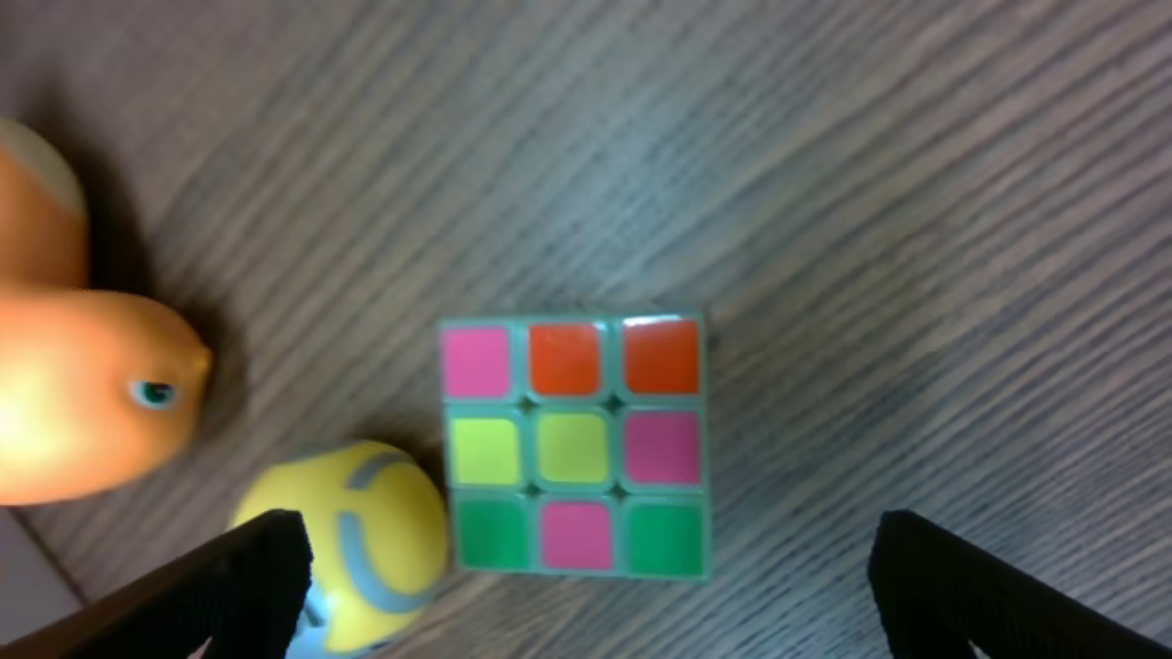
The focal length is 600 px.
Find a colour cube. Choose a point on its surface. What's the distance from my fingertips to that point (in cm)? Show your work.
Where the fingertips would meet: pixel (579, 545), depth ≈ 9.5 cm
Colour cube: pixel (575, 429), depth ≈ 12.3 cm
Forward = object depth - fingertip depth = 12.3 - 9.5 = 2.8 cm
Right of the fingertips ≈ -0.1 cm
Down from the fingertips ≈ -1.4 cm
Straight-line distance = √(forward² + right² + down²) = √(2.8² + (-0.1)² + (-1.4)²) = 3.1 cm
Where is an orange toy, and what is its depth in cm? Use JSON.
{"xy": [103, 356], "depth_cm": 16.0}
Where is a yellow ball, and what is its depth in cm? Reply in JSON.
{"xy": [359, 491], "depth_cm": 15.1}
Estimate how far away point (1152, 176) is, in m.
0.147
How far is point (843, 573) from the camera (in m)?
0.169
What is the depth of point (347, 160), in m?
0.188
